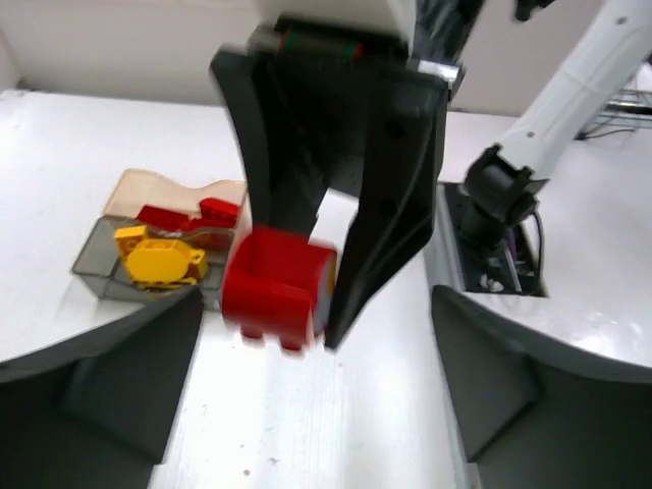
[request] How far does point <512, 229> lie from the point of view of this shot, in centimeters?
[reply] Roughly 59.2 cm.
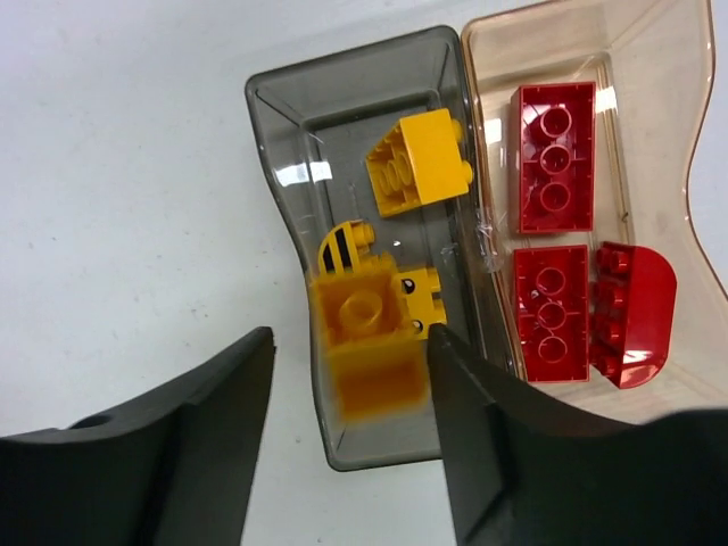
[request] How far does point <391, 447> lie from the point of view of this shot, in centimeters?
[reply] Roughly 18.6 cm.
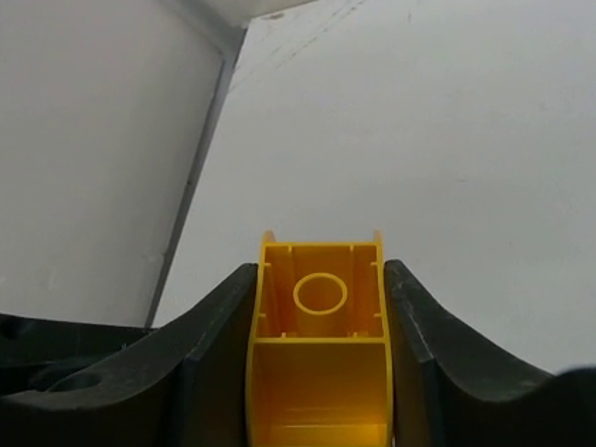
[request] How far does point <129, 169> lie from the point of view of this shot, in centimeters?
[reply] Roughly 80.6 cm.
